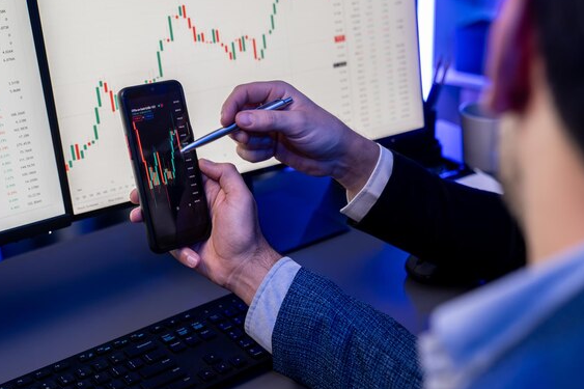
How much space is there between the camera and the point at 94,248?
3.53 feet

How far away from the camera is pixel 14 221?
88 cm

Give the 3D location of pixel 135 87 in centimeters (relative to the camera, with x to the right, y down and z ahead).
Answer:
(-17, -11, 84)

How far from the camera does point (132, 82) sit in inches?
36.5

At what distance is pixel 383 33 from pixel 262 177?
0.26m

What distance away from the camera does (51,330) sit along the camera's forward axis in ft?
3.01

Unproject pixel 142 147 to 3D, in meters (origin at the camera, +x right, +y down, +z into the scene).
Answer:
(-0.16, -0.05, 0.84)

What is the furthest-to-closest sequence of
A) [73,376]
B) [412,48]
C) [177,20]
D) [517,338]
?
[412,48] > [177,20] > [73,376] > [517,338]

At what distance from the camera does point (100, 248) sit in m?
1.08

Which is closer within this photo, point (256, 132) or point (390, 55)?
point (256, 132)

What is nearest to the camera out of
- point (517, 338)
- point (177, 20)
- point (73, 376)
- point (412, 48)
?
point (517, 338)

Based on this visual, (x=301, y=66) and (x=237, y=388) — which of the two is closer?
(x=237, y=388)

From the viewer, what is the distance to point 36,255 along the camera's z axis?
1060 mm

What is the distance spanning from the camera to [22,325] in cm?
93

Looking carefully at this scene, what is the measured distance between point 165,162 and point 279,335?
224 mm

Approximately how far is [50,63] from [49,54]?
0.03 ft

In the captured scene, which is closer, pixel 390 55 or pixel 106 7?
pixel 106 7

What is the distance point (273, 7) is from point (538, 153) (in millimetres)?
657

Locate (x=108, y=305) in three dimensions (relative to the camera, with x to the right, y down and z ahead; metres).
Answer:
(-0.22, 0.13, 0.96)

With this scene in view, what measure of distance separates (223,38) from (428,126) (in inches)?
14.1

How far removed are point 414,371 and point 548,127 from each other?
391 mm

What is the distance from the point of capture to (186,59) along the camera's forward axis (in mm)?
951

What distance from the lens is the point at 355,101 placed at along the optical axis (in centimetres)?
107
